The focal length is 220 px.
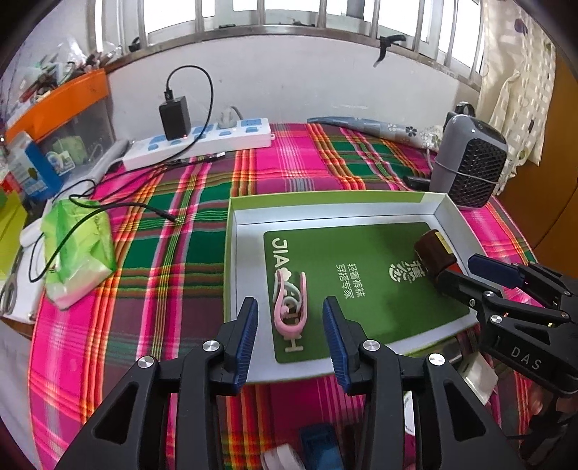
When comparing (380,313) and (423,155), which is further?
(423,155)

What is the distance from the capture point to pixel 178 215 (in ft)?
0.729

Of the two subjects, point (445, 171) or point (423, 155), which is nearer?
point (445, 171)

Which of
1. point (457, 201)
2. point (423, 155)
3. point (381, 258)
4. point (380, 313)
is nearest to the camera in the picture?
point (380, 313)

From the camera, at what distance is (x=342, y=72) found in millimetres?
409

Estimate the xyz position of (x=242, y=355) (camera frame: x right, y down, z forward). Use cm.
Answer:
(-1.7, 4.2, 7.7)

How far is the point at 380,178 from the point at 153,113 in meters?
0.529

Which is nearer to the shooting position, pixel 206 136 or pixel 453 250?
pixel 453 250

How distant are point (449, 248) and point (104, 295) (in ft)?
1.051

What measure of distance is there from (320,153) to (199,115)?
340 mm

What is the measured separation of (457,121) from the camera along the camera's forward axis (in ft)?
0.558

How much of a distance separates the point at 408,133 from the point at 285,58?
0.316 metres

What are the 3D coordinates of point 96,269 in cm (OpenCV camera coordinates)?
(-17.9, 2.2, 15.1)

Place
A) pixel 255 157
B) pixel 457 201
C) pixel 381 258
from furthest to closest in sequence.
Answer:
pixel 255 157
pixel 457 201
pixel 381 258

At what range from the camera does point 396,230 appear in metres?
0.213

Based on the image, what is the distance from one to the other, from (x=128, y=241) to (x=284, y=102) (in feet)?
1.514

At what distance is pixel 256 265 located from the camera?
182 millimetres

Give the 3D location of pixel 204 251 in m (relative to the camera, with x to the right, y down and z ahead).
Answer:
(-0.075, 0.005, 0.190)

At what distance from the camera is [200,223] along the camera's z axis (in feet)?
0.692

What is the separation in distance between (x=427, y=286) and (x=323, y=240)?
0.109 metres

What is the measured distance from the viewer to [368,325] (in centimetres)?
15.3

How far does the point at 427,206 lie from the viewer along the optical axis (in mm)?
221

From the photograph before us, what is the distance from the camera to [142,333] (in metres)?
0.141
